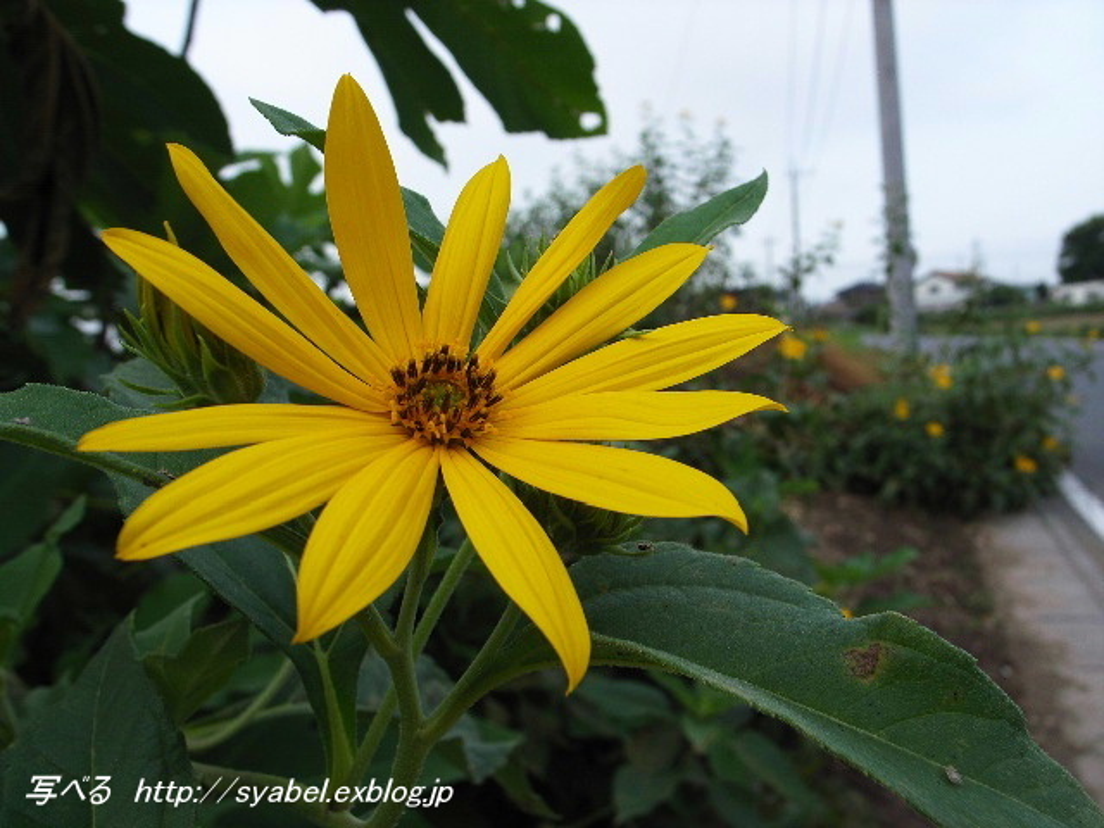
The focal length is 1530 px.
Operator: If I'm looking through this camera, how far away is the yellow petal at column 233, row 428?
(A) 7.3 cm
(B) 17.4 cm
(C) 11.3 cm
(D) 26.9 cm
Robot: B
Operator: Judging by the image, how wide do you think the yellow flower at column 432, row 387 is?
(A) 8.1 cm
(B) 15.6 cm
Robot: A
Operator: Along its longest axis, how long is the yellow petal at column 233, row 428?
(A) 5.8 cm
(B) 9.8 cm
(C) 16.6 cm
(D) 3.5 cm
Robot: D
Operator: Looking at this photo, what's the depth of the yellow flower at column 432, row 387?
(A) 31.9 cm
(B) 18.5 cm
(C) 10.7 cm
Robot: B
